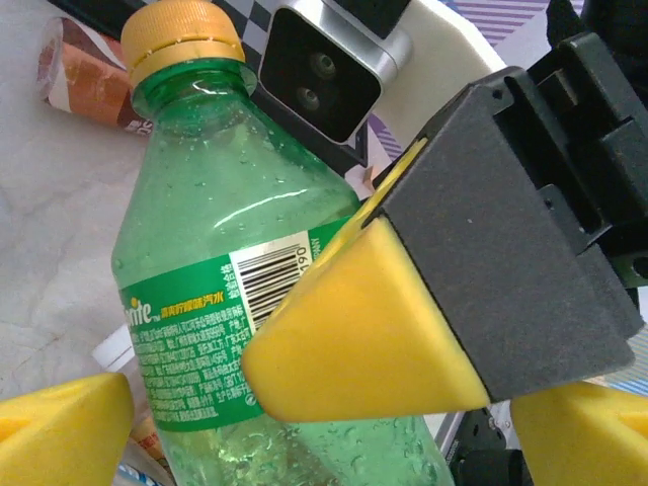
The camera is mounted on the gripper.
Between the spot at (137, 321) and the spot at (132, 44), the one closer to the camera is the spot at (137, 321).
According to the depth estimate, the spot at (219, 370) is 79mm from the camera.
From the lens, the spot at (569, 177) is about 86mm away.
